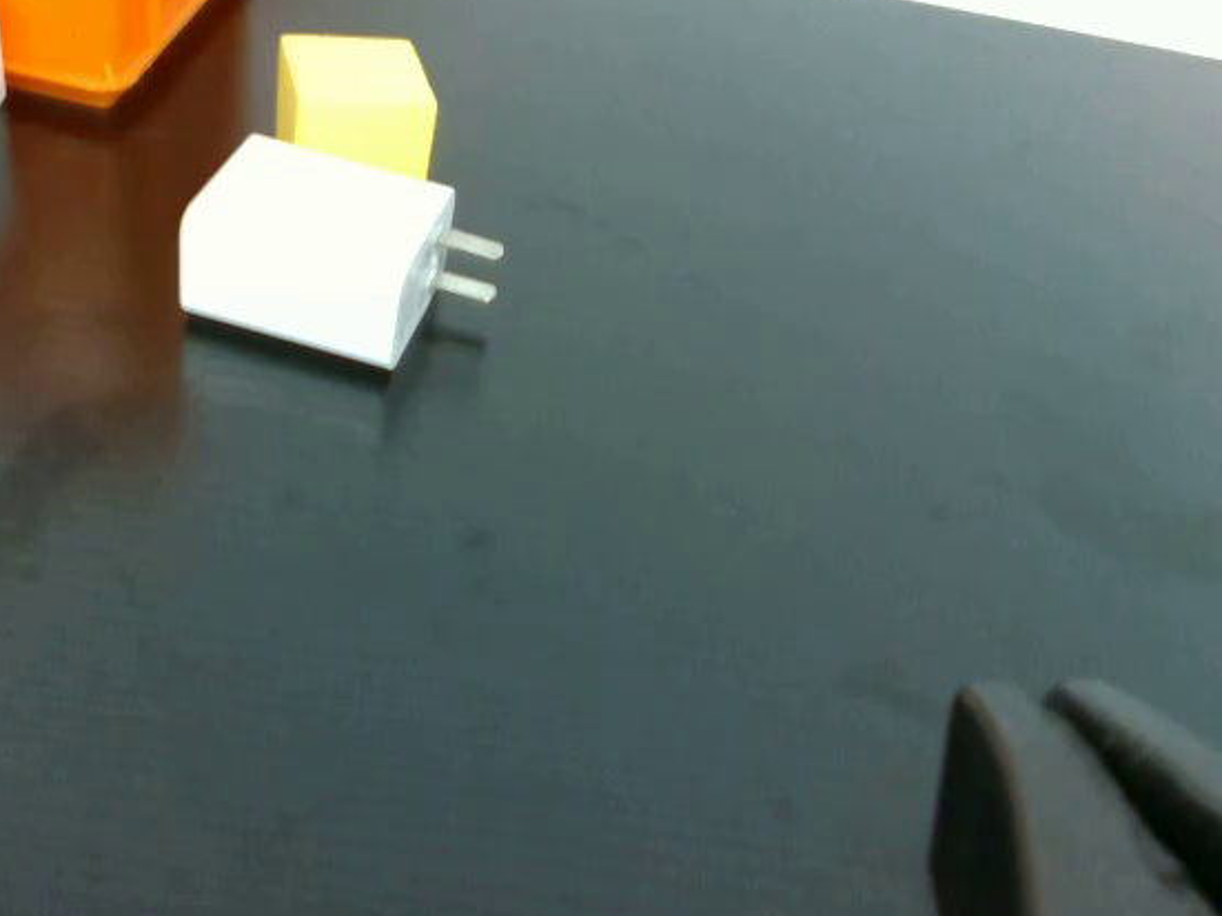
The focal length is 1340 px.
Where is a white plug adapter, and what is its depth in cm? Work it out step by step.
Pixel: (318, 249)
Edges: (185, 215), (491, 297)
Size in pixels = √((491 − 185)² + (297 − 215)²) = 317 px
Real size ≈ 7.8 cm
Distance = focal length × real size / size in pixels = 1340 × 7.8 / 317 = 33.0 cm
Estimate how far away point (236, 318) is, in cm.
32.2
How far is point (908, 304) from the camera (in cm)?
39.2
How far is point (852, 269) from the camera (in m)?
0.402
